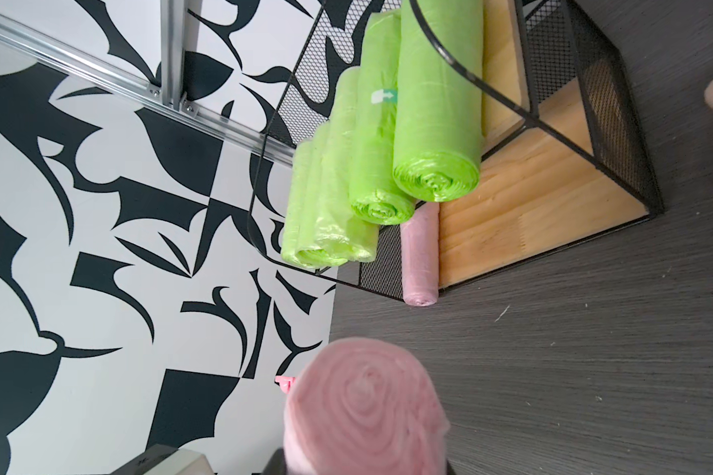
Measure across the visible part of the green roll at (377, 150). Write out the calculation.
Physical span: about 14.9 cm
Opposite edges: (368, 21), (383, 224)
Apparent span = sqrt((383 - 368)^2 + (224 - 21)^2) = 204 px
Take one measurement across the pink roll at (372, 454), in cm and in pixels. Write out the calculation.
Physical span: about 3.4 cm
Opposite edges: (284, 454), (445, 454)
Apparent span = 445 - 284 = 161 px
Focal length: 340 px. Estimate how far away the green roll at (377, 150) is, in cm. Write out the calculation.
Distance = focal length * physical span / apparent span = 340 * 14.9 / 204 = 24.8 cm
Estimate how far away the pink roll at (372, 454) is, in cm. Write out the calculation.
Distance = focal length * physical span / apparent span = 340 * 3.4 / 161 = 7.2 cm
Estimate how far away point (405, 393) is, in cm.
7.8
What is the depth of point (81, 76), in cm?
61.8
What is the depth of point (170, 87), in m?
0.623
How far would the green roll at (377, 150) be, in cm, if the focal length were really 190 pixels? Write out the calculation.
Distance = focal length * physical span / apparent span = 190 * 14.9 / 204 = 13.9 cm
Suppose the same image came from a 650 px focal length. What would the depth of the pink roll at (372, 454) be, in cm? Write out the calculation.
Distance = focal length * physical span / apparent span = 650 * 3.4 / 161 = 13.7 cm
